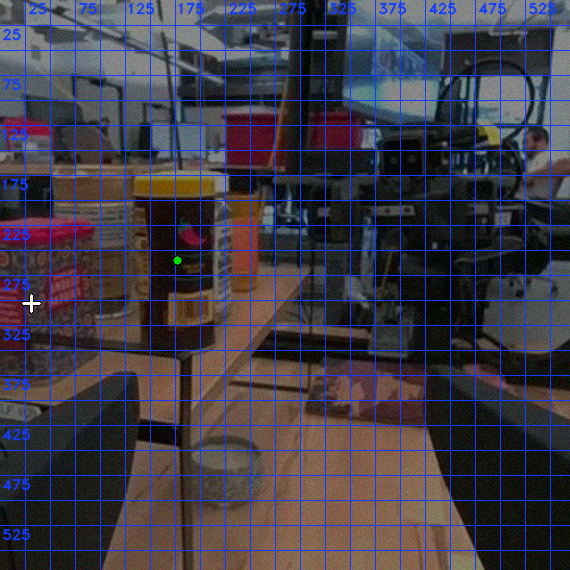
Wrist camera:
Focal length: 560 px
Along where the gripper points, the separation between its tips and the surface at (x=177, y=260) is 21.7 centimetres.
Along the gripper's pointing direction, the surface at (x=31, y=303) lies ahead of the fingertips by 16.5 centimetres.
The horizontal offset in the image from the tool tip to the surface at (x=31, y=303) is 11.4 centimetres left.
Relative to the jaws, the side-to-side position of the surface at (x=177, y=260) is 4.6 centimetres left.
